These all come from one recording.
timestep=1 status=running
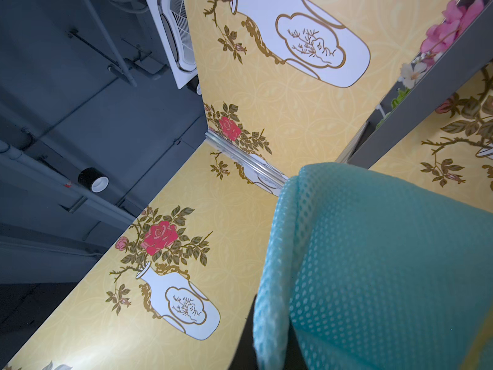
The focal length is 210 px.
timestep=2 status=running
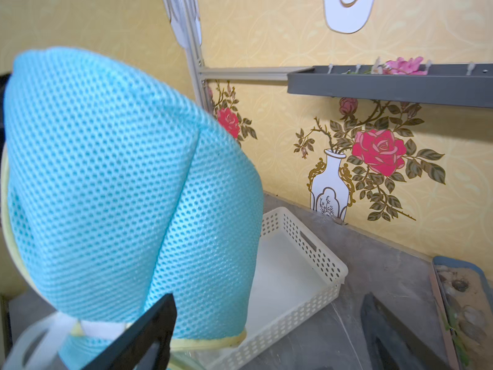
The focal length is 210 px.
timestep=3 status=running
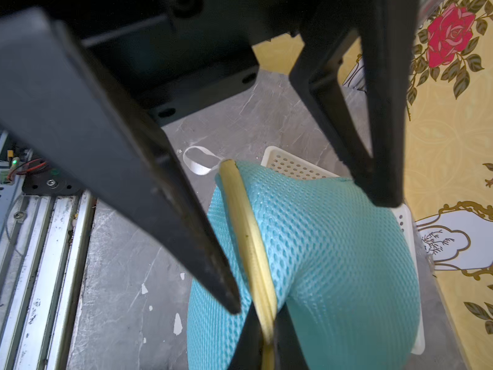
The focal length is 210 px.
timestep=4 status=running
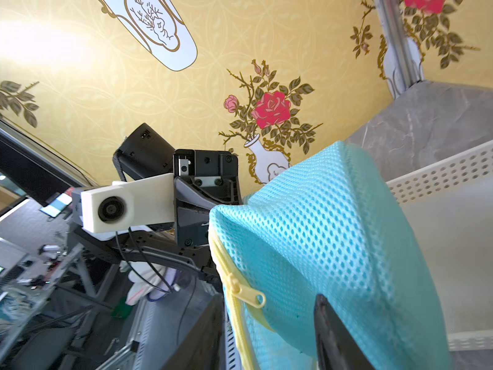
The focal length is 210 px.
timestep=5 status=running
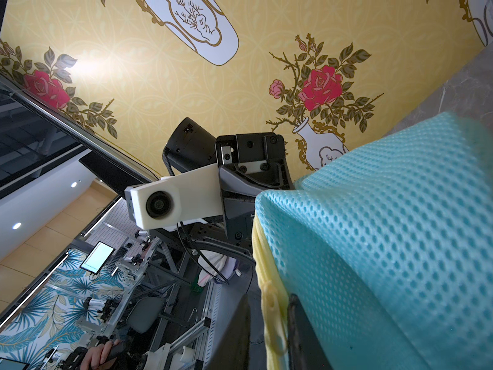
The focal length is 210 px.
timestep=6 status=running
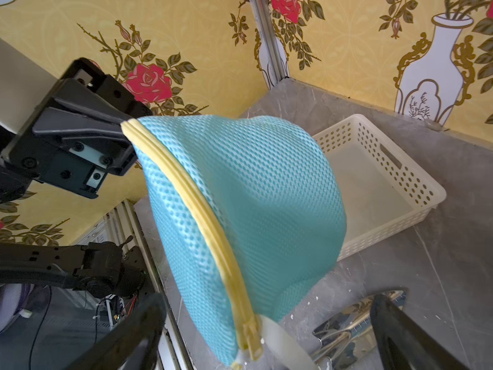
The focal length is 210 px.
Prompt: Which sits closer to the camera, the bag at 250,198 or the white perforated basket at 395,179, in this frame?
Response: the bag

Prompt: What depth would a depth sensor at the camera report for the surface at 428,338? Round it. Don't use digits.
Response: six centimetres

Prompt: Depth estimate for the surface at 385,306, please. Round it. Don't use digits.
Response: eight centimetres

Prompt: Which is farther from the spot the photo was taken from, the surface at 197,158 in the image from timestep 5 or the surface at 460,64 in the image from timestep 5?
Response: the surface at 460,64 in the image from timestep 5

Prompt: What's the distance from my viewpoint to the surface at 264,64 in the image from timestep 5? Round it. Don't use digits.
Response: fifty-nine centimetres

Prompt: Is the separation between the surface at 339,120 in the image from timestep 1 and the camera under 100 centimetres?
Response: yes

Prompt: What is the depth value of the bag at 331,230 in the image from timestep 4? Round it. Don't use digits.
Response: ten centimetres

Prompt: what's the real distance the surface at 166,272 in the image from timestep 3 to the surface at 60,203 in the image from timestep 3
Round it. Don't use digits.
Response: twenty centimetres

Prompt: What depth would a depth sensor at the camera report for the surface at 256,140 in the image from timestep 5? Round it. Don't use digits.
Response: twenty-two centimetres

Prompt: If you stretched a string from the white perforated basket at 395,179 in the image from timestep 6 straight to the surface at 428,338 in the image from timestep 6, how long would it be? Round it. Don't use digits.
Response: forty-four centimetres

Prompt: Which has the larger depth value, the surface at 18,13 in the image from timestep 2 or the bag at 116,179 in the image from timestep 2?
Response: the surface at 18,13 in the image from timestep 2

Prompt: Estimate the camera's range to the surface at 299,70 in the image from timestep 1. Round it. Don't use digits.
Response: forty-eight centimetres

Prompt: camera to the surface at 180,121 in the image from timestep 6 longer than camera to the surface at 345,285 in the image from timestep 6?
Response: no

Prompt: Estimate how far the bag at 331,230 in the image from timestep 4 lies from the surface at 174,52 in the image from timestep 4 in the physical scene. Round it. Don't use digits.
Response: sixty-four centimetres

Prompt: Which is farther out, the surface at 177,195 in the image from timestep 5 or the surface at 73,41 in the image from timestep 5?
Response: the surface at 73,41 in the image from timestep 5

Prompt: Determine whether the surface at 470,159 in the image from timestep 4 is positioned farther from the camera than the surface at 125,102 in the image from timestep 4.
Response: no

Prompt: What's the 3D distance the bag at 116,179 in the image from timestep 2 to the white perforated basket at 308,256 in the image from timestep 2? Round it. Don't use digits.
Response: fifty centimetres

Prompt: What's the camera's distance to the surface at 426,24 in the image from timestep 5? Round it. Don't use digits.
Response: fifty-one centimetres

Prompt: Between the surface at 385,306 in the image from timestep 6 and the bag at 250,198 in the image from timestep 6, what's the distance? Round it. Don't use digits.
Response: eight centimetres

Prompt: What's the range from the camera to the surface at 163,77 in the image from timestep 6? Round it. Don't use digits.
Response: sixty-six centimetres

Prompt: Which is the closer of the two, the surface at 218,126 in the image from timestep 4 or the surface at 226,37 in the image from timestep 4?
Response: the surface at 226,37 in the image from timestep 4

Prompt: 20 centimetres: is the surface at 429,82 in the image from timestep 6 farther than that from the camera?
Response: yes

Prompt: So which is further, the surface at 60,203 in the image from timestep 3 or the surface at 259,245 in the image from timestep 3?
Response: the surface at 60,203 in the image from timestep 3

